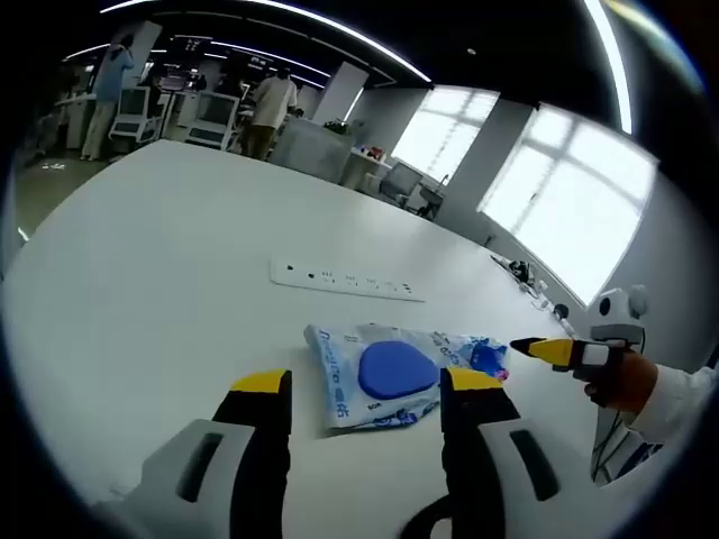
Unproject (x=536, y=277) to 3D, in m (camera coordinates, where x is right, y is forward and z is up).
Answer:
(1.210, 1.374, -0.079)

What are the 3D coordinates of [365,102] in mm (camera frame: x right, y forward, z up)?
(-28, 5399, 4517)

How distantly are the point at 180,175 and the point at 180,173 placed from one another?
1.5 cm

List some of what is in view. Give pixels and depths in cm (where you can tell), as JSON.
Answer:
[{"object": "blue lid", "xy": [382, 371], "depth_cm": 23.7}, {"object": "white table", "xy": [157, 270]}, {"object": "white power strip", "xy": [345, 281], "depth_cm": 37.7}]

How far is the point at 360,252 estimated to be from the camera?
0.489 metres

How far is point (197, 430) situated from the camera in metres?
0.048

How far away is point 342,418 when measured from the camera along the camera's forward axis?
174 millimetres

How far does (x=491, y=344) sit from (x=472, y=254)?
0.739m

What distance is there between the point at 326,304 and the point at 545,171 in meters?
2.776

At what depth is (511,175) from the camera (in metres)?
2.249

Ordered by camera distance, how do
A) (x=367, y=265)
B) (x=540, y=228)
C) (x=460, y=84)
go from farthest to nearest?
(x=460, y=84) > (x=540, y=228) > (x=367, y=265)

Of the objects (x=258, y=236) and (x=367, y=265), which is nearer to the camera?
(x=258, y=236)

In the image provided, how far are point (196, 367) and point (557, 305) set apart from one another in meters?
1.724

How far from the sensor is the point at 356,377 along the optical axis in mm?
220

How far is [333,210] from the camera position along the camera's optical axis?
2.021ft

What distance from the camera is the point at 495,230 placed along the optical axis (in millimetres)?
2324

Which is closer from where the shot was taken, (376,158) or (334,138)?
(334,138)

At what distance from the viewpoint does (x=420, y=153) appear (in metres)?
3.575
